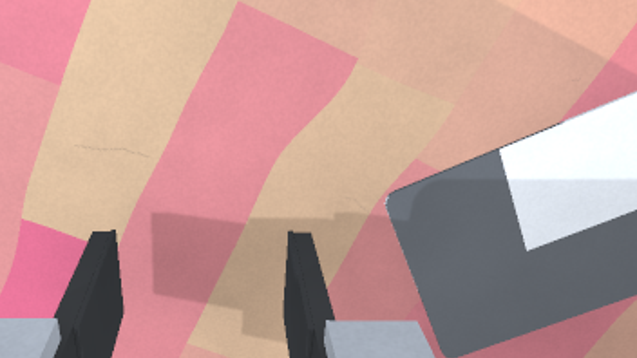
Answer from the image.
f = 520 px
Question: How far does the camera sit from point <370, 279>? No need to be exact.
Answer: Approximately 13 cm

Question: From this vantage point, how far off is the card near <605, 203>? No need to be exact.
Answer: Approximately 13 cm

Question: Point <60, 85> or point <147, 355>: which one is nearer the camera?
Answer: Point <60, 85>

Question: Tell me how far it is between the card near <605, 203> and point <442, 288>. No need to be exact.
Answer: Approximately 4 cm

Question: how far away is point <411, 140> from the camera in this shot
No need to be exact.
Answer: Approximately 12 cm

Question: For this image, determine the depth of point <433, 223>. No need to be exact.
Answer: Approximately 13 cm

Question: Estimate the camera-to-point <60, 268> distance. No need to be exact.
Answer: Approximately 12 cm

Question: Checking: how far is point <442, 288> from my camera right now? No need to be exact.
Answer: Approximately 14 cm

